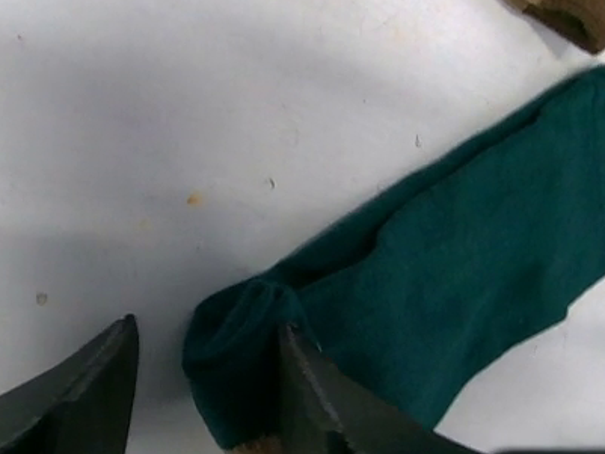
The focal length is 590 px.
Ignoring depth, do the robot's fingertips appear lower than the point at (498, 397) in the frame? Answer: No.
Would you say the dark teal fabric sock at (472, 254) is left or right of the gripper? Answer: Right.
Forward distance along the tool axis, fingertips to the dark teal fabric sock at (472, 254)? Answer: About 4.2 centimeters.
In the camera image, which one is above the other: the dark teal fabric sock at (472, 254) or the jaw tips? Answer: The dark teal fabric sock at (472, 254).
